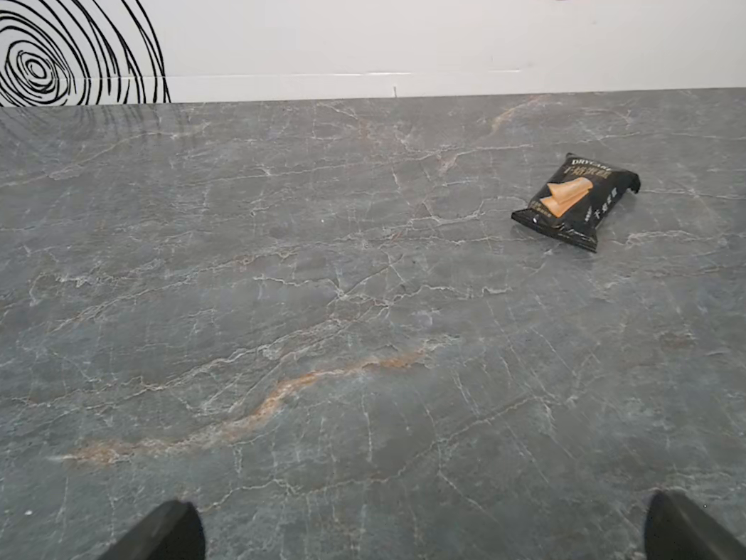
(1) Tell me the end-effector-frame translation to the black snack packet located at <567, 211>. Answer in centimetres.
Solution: The gripper should go 8.4 cm right, 2.1 cm down and 20.1 cm forward.
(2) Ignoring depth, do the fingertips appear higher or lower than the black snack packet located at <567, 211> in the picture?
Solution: The fingertips are lower in the picture.
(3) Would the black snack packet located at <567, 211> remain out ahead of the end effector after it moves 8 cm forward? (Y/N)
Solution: Y
